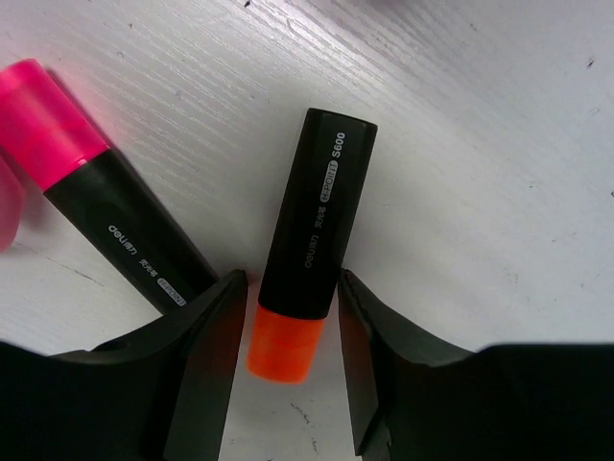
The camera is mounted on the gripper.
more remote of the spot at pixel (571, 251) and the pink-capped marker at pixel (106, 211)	spot at pixel (571, 251)
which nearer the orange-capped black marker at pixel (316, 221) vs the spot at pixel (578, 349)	spot at pixel (578, 349)
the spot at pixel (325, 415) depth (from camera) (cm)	18.0
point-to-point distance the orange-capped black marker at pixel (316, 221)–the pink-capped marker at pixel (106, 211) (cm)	6.9
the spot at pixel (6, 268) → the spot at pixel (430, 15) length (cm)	17.8
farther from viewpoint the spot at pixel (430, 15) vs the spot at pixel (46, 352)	spot at pixel (46, 352)
